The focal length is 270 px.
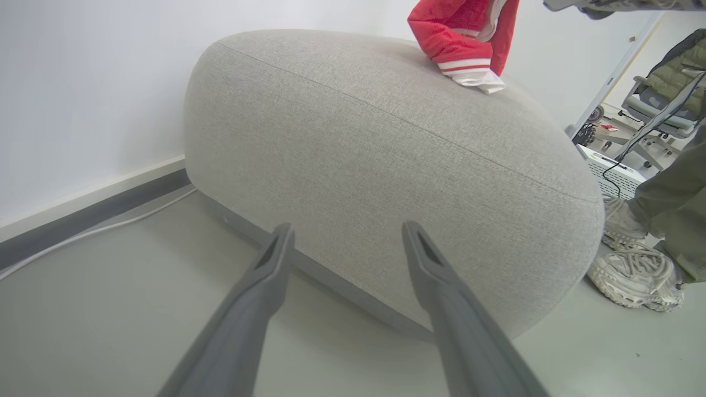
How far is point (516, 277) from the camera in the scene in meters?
0.270

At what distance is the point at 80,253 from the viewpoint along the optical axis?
1.326 ft

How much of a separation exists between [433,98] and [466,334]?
0.939 feet

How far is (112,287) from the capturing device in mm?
383

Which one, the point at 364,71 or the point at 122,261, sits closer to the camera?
the point at 364,71

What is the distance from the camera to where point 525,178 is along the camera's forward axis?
0.256 m

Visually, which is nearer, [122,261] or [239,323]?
[239,323]

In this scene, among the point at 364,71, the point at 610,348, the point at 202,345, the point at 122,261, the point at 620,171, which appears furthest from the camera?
the point at 620,171

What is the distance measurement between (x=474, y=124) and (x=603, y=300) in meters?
0.743

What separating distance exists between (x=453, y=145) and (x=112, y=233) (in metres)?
0.565

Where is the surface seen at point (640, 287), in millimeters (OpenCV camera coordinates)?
(730, 202, 656)

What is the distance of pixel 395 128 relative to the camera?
27.8cm

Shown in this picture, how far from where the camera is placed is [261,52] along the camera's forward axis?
32.6 cm

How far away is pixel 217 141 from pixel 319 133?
160 millimetres

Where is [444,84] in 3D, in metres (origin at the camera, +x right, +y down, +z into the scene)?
(0.110, -0.158, 0.336)

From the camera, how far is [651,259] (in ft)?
2.184

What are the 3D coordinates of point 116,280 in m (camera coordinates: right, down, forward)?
(-0.366, 0.109, 0.392)

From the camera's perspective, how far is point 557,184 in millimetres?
257

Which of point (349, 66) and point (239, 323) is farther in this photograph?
point (349, 66)

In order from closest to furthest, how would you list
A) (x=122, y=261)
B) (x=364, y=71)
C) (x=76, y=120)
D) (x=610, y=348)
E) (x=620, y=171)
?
(x=364, y=71)
(x=76, y=120)
(x=122, y=261)
(x=610, y=348)
(x=620, y=171)

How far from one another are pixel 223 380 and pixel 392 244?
26.3 centimetres

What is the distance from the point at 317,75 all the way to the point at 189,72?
0.339 metres

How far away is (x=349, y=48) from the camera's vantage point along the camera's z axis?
0.367 m
